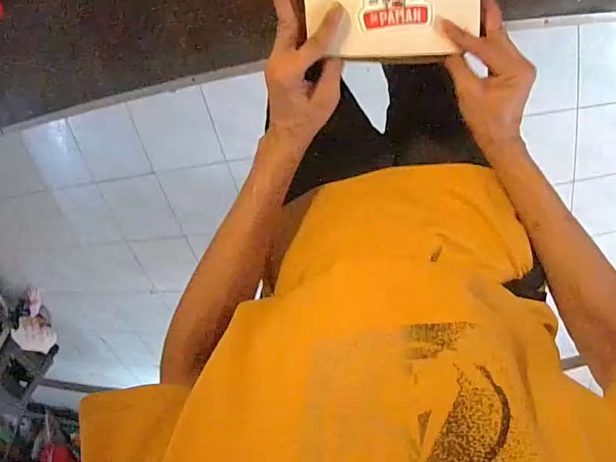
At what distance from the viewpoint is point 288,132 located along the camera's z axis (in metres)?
0.471

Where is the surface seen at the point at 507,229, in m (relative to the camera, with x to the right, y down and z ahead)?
(0.195, 0.003, 0.434)

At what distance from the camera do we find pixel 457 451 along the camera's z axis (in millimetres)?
217

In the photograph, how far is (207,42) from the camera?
52.9 centimetres

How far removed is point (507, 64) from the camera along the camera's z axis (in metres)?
0.401

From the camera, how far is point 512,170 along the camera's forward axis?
1.416ft

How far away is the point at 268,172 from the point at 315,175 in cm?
11.5

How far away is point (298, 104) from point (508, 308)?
0.915ft

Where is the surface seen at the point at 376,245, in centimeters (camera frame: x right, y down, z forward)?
(6.5, 1.4, 44.7)

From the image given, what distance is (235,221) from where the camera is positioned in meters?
0.462

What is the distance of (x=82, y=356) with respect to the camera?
2487mm

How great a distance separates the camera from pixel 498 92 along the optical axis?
0.412 metres

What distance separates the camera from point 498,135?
426mm

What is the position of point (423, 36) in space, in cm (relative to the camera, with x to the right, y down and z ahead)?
(11.0, -18.9, 42.0)

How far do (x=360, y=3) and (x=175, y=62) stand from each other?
0.850ft

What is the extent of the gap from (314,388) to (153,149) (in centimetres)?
147.2
